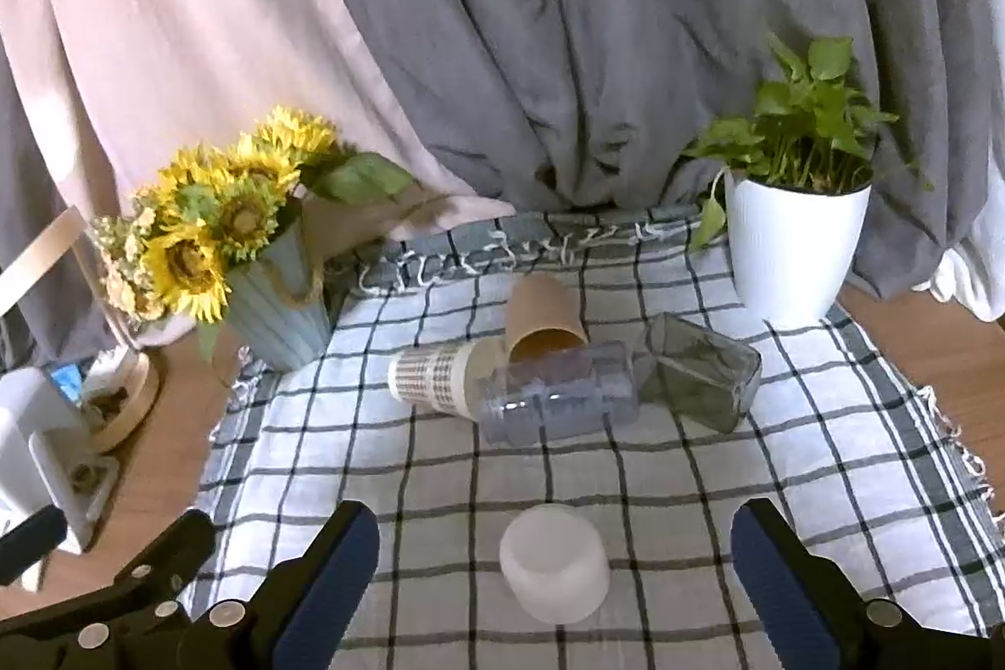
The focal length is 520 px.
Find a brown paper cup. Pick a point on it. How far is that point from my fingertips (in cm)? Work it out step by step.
Where the fingertips would meet: at (556, 507), depth ≈ 12.9 cm
Brown paper cup: at (544, 305), depth ≈ 45.4 cm
Forward = object depth - fingertip depth = 45.4 - 12.9 = 32.5 cm
Right of the fingertips ≈ -0.8 cm
Down from the fingertips ≈ -8.7 cm
Distance = √(forward² + right² + down²) = √(32.5² + (-0.8)² + (-8.7)²) = 33.7 cm
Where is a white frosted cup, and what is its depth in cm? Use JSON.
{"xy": [553, 558], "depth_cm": 28.6}
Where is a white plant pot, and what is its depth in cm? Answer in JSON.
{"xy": [793, 243], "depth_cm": 40.8}
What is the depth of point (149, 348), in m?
0.669
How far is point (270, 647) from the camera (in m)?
0.066
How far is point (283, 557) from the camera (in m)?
0.378
